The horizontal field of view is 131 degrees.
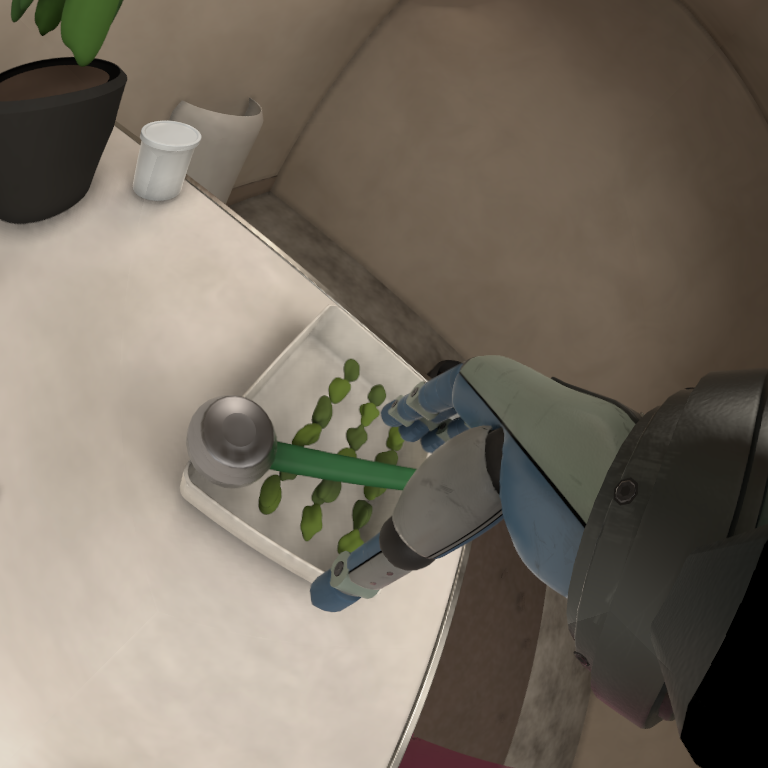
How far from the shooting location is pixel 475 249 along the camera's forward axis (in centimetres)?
165.8

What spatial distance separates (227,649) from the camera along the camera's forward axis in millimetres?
206

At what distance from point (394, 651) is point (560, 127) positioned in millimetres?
1869

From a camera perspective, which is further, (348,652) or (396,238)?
(396,238)

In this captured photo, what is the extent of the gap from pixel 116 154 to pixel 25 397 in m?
0.460

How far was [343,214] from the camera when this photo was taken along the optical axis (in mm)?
1768

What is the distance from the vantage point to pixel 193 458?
19.6cm

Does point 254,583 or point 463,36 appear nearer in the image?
point 254,583

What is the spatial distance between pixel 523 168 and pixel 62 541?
1.874m

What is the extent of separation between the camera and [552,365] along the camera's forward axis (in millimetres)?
1930

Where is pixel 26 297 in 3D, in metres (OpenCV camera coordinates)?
(-0.392, -0.095, 0.208)

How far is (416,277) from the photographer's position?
188.9 centimetres

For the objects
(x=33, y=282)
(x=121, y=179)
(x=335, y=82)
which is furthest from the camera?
(x=335, y=82)

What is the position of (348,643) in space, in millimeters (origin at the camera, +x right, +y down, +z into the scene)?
(-36, 264, 270)

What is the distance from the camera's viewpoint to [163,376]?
0.292 metres

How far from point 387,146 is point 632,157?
123.9 cm

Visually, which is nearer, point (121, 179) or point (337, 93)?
point (121, 179)

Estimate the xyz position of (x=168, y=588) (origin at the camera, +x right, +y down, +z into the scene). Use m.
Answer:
(-0.182, 0.173, 0.206)

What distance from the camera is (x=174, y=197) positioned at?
15.56 inches

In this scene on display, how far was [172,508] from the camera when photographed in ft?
0.799

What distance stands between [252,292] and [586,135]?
1.654 meters

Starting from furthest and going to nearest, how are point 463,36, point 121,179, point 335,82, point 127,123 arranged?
point 335,82, point 463,36, point 127,123, point 121,179

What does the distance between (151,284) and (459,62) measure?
5.496ft
